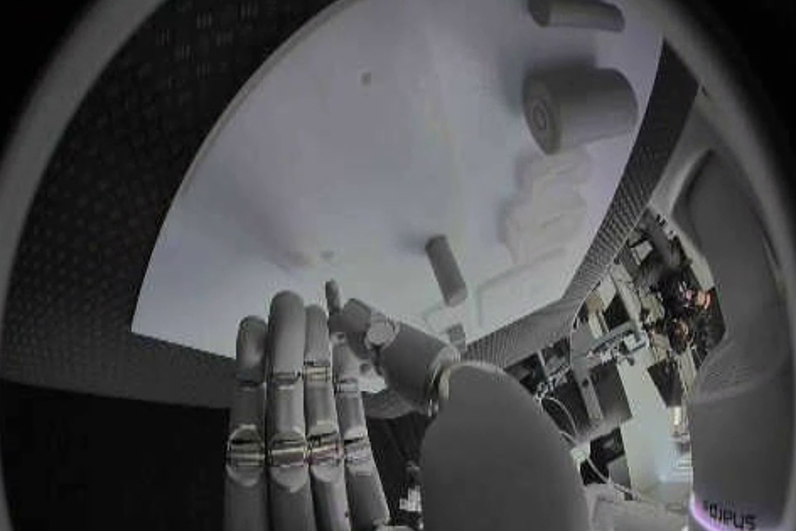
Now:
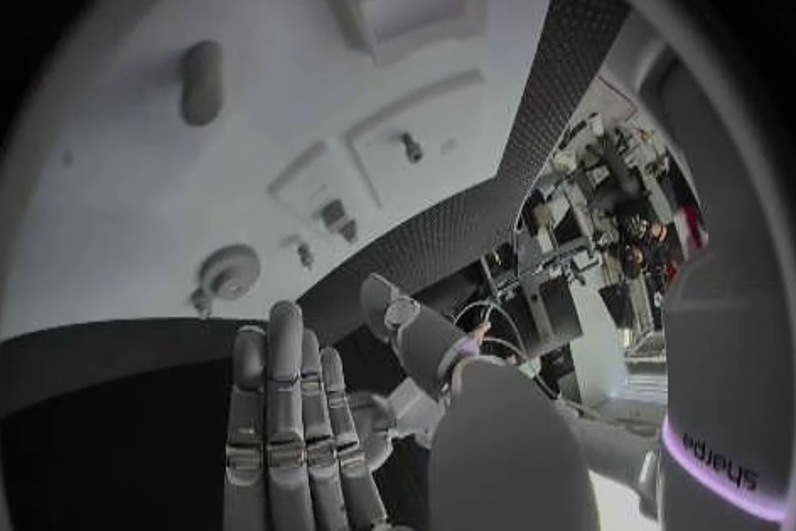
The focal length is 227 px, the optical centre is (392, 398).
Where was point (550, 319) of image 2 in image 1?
[600, 403]
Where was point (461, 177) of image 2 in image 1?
[537, 302]
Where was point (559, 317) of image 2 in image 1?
[609, 401]
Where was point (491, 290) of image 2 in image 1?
[544, 376]
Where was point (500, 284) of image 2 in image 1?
[552, 369]
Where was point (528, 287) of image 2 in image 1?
[580, 372]
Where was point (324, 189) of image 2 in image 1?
[453, 314]
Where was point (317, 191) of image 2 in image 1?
[448, 315]
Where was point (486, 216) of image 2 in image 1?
[549, 322]
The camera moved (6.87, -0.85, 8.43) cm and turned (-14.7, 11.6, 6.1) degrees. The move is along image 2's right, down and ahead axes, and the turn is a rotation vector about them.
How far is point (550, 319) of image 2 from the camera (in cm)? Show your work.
Same point in image 1: (600, 403)
Lens distortion: too large to triangulate
Depth ≈ 107.8 cm
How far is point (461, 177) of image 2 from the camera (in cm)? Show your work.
Same point in image 1: (537, 302)
Lens distortion: too large to triangulate
Depth ≈ 22.2 cm
